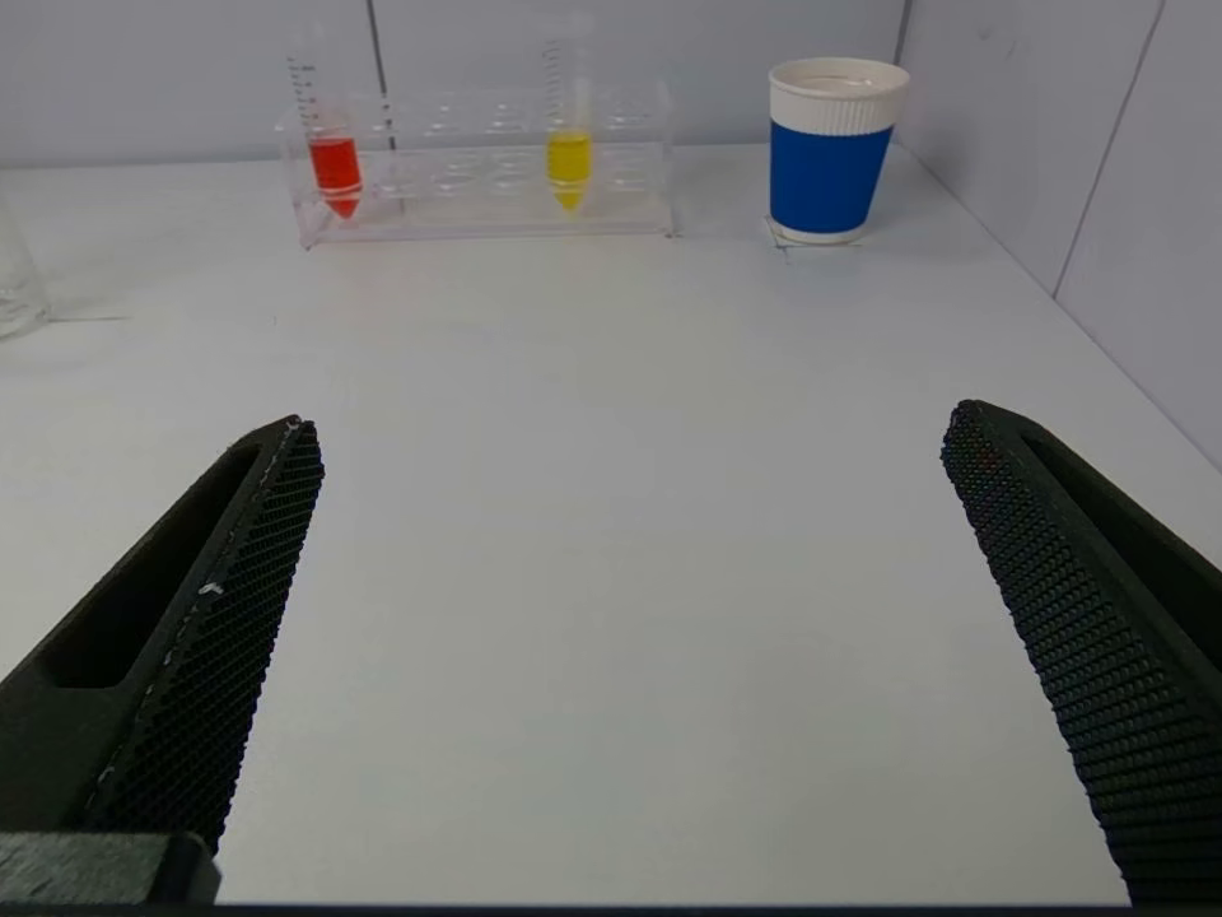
Q: how wide the blue-and-white cup is? Report lengths in mm. Reply in plain English.
A: The estimated width of the blue-and-white cup is 64 mm.
Q: How long is the blue-and-white cup, as best you can tell? Report lengths in mm. Reply in plain English.
A: The longest measurement of the blue-and-white cup is around 108 mm.
